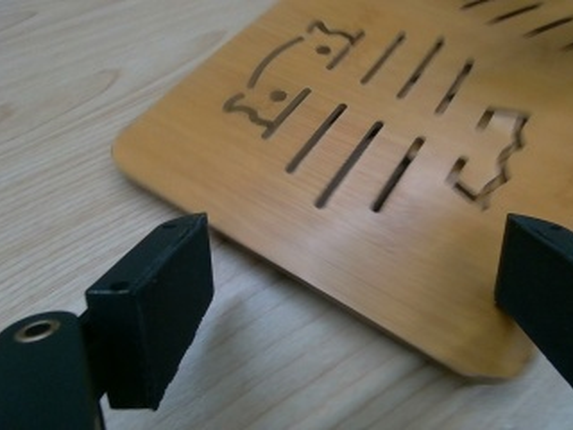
The nearer to the camera, of the spot at column 473, row 353 and the spot at column 324, row 174, is the spot at column 473, row 353.
The distance separating the spot at column 131, row 40 and the spot at column 171, row 316 is roughly 154 millimeters.
Seen from the camera, the spot at column 131, row 40 lies at a depth of 181 millimeters.
Going straight from the spot at column 473, row 353 to the spot at column 324, row 174 covers 63 millimeters.
In this photo, of the spot at column 495, row 113 and the spot at column 171, row 316, the one closer to the camera is the spot at column 171, row 316.
The depth at the spot at column 430, row 248 is 100 millimeters.
